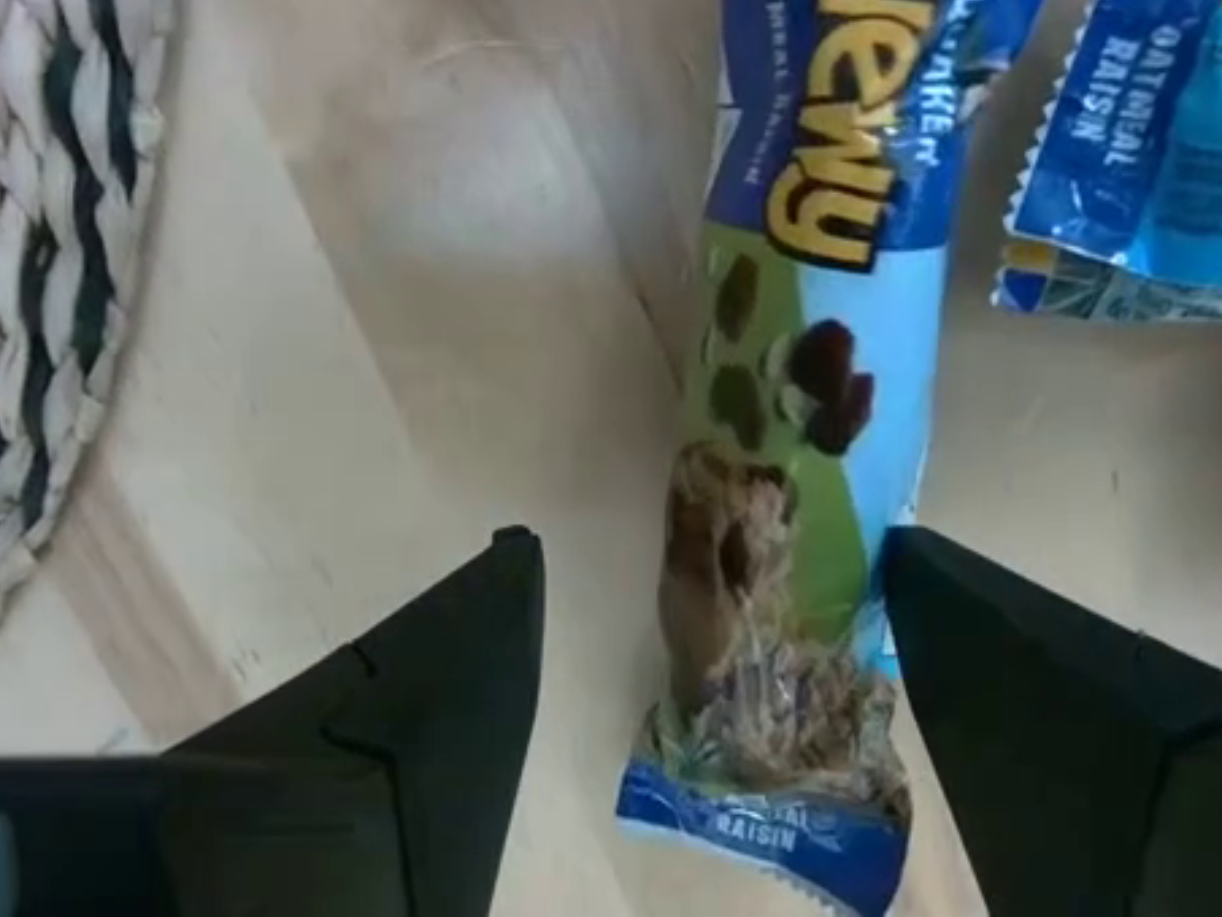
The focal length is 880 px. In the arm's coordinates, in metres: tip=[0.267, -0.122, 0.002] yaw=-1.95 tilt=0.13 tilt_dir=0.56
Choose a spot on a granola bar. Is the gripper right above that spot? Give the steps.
Granola bar: pixel (807, 350)
Where the gripper would land: (737, 574)
Gap right in the image: about 0.006 m
Gap up in the image: about 0.031 m
Image right, in the arm's axes = (cos(yaw), sin(yaw)) = (cos(-1.95), sin(-1.95)) = (-0.370, -0.929)
Image up, in the arm's axes = (-sin(yaw), cos(yaw)) = (0.929, -0.370)
Move = gap right * image right + gap up * image up = 0.006 * (-0.370, -0.929) + 0.031 * (0.929, -0.370) = (0.027, -0.017) m
Goal = tip + move = (0.267, -0.122) + (0.027, -0.017) = (0.294, -0.139) m
Length of the move = sqrt(0.027^2 + (-0.017)^2) = 0.032 m
Lined up (within 0.02 m)? 0.032 >= 0.02, so no
